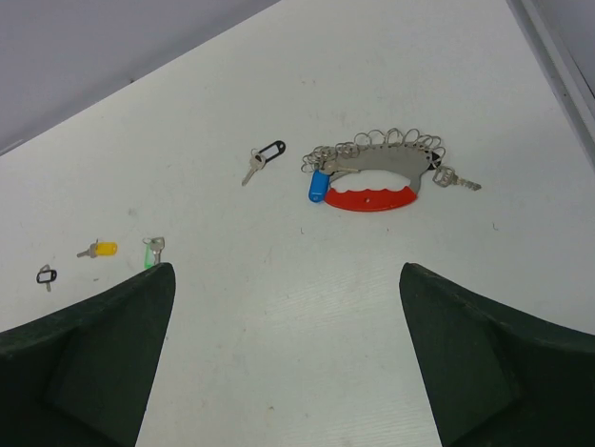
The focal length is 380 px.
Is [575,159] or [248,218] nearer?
[575,159]

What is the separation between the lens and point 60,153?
0.742 meters

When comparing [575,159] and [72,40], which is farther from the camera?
[72,40]

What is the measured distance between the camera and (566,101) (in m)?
0.414

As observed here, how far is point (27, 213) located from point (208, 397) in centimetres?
55.0

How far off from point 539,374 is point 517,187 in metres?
0.403

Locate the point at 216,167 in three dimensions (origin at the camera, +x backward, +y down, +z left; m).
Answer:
(-0.579, -0.087, 0.125)

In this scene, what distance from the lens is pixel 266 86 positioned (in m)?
0.577

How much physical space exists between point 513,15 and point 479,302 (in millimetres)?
502

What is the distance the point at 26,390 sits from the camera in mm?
65

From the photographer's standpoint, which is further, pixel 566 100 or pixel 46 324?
pixel 566 100

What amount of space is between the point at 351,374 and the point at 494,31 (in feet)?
1.473

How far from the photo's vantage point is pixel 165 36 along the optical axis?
24.95 inches

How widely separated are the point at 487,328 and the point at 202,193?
53.6 centimetres

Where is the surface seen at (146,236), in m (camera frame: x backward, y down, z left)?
(-0.605, 0.022, 0.246)

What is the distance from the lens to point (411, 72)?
489mm

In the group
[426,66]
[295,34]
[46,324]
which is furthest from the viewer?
[295,34]

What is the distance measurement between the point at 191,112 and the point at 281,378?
1.443ft

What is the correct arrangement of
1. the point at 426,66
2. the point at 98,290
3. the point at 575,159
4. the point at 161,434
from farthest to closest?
the point at 98,290 → the point at 161,434 → the point at 426,66 → the point at 575,159

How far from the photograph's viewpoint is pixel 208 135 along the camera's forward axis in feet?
1.969

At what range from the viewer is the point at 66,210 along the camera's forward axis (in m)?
0.697

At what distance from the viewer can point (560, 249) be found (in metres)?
0.383

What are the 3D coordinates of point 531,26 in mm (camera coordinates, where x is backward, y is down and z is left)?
(-450, -239, -284)
